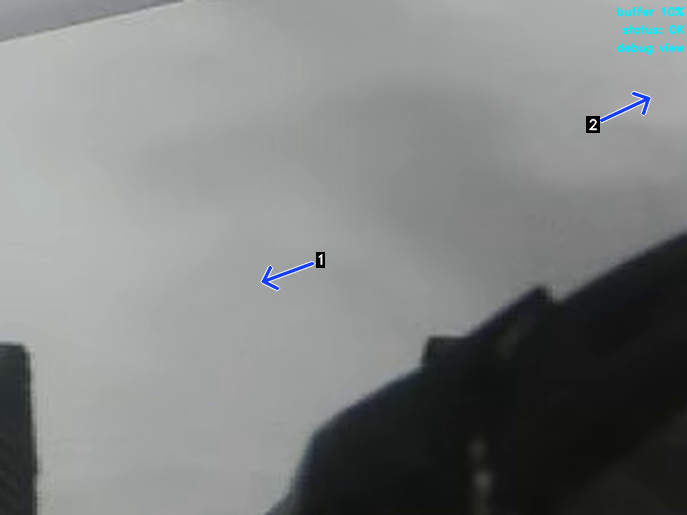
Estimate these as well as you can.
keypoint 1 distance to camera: 38 cm
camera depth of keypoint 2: 46 cm
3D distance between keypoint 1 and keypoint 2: 15 cm
